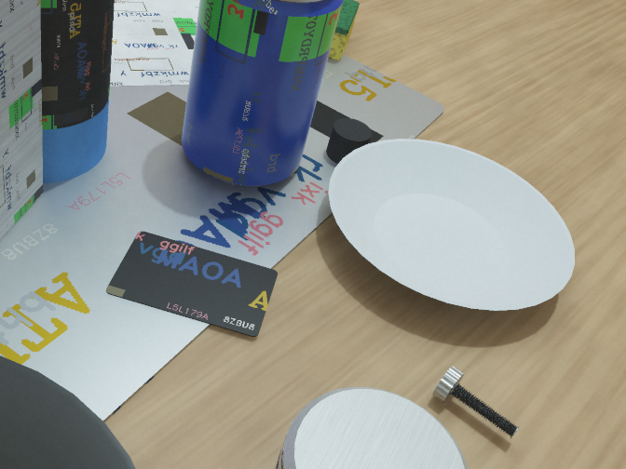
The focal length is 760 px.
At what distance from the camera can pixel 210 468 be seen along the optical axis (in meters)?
0.351

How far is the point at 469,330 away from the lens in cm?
45.5

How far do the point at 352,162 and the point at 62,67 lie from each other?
0.196 meters

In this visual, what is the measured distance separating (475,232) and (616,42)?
0.429m

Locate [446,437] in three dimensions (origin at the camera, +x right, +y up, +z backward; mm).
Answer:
(61, -93, -350)

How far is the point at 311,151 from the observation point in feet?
1.805

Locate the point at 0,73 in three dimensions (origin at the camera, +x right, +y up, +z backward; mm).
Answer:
(-148, 77, -360)

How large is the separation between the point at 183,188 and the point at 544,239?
23.9cm

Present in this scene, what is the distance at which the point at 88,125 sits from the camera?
1.495 feet

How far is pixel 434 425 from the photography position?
0.353 meters

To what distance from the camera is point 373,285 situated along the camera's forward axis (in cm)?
46.5

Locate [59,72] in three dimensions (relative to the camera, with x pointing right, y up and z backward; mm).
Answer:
(-139, 89, -416)

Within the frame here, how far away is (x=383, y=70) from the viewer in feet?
2.195

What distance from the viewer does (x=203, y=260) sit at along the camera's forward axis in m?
0.444

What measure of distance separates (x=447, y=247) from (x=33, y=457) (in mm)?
287

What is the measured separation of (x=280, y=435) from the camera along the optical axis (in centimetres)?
37.2
